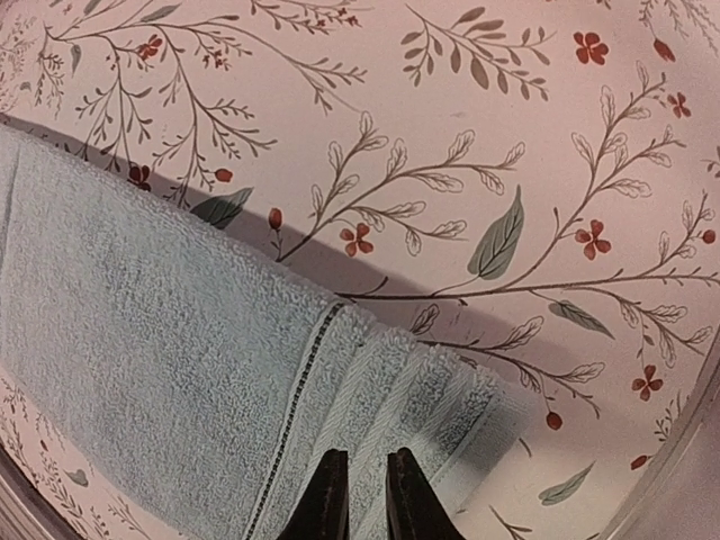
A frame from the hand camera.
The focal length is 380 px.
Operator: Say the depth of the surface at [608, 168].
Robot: I'd estimate 119 mm.
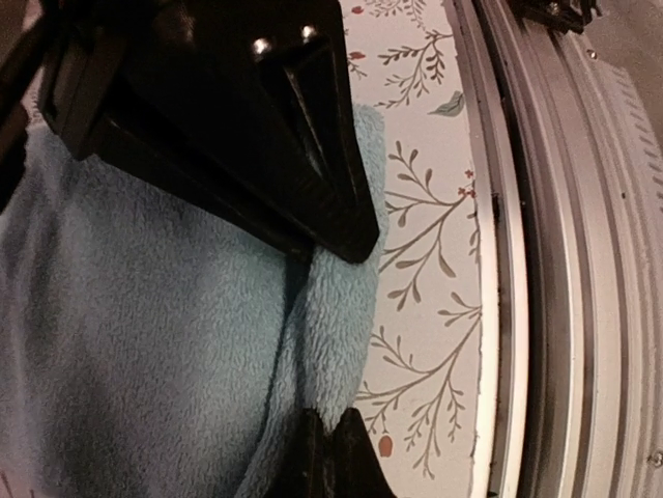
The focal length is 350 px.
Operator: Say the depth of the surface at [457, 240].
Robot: I'd estimate 140 mm.
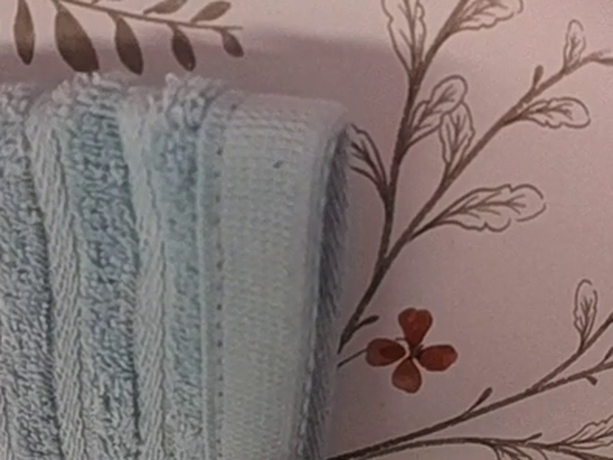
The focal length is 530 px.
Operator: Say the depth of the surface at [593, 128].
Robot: I'd estimate 80 mm.
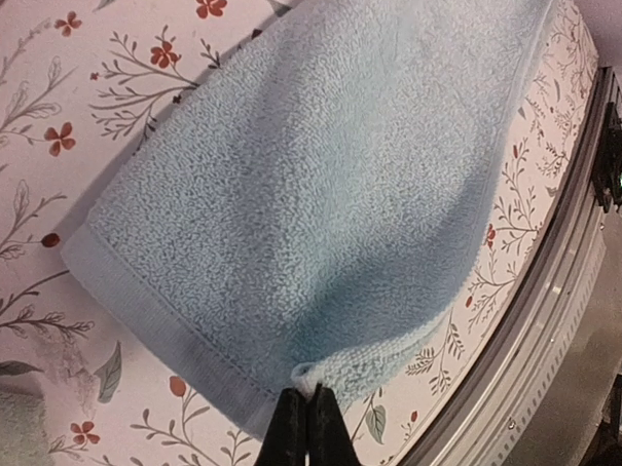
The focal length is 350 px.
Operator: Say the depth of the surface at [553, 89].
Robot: I'd estimate 287 mm.
